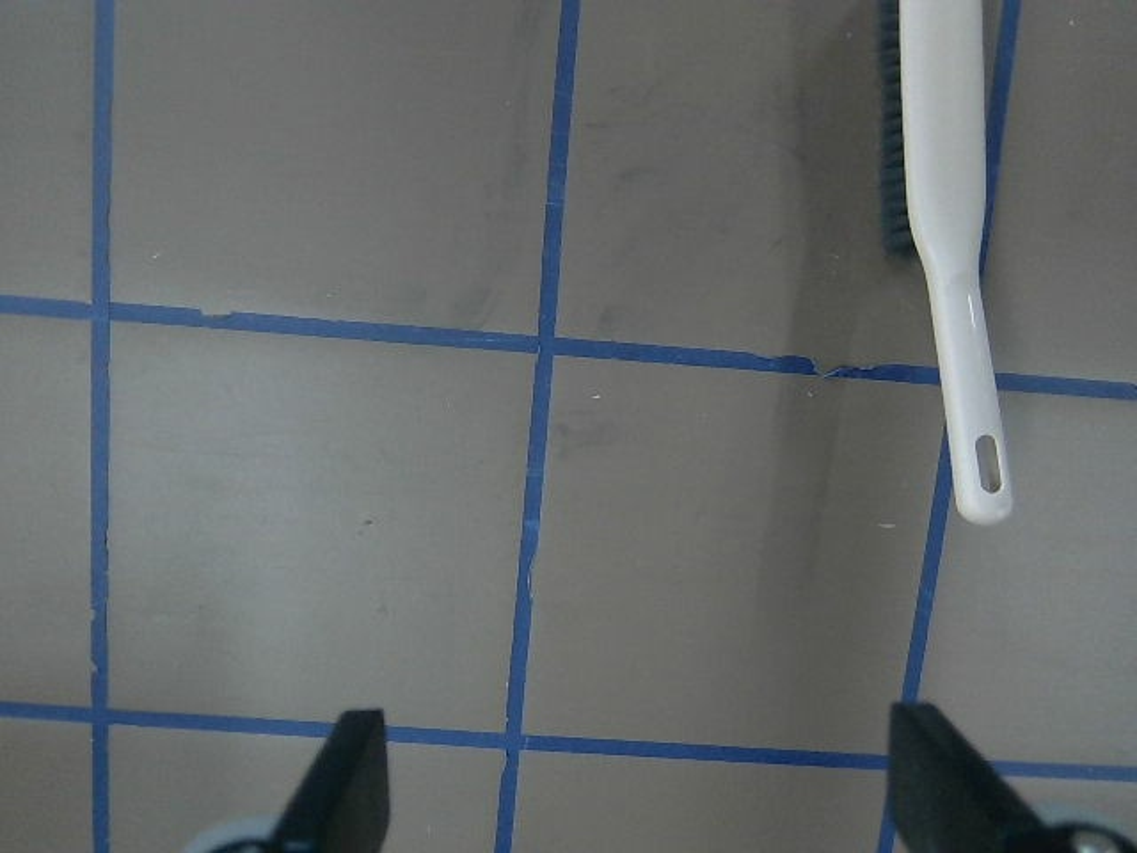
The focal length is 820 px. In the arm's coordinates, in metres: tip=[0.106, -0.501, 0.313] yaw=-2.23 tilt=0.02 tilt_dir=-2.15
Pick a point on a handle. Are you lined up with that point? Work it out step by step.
Handle: at (981, 471)
Where the gripper would land: (581, 478)
Offset right in the picture ≈ 0.192 m
Offset up in the picture ≈ 0.012 m
Picture right, in the arm's axes = (cos(yaw), sin(yaw)) = (cos(-2.23), sin(-2.23)) = (-0.612, -0.790)
Picture up, in the arm's axes = (-sin(yaw), cos(yaw)) = (0.790, -0.612)
Move = offset right × picture right + offset up × picture up = 0.192 × (-0.612, -0.790) + 0.012 × (0.790, -0.612) = (-0.108, -0.159) m
Goal = tip + move = (0.106, -0.501) + (-0.108, -0.159) = (-0.002, -0.660) m
Length of the move = √((-0.108)² + (-0.159)²) = 0.192 m
Lined up (within 0.02 m)? 0.192 ≥ 0.02, so no
